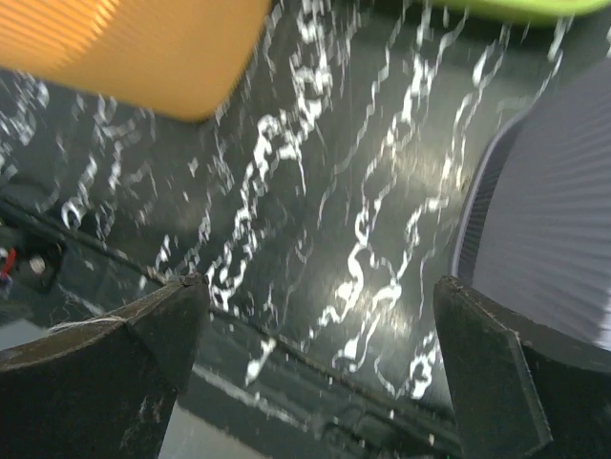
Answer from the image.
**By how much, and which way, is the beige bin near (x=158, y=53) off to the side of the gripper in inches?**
It comes to 5.2 inches to the left.

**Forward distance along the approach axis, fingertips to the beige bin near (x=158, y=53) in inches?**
About 9.3 inches along the axis.

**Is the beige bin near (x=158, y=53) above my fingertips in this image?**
Yes.

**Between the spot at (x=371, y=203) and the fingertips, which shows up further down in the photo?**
The fingertips are further down in the photo.

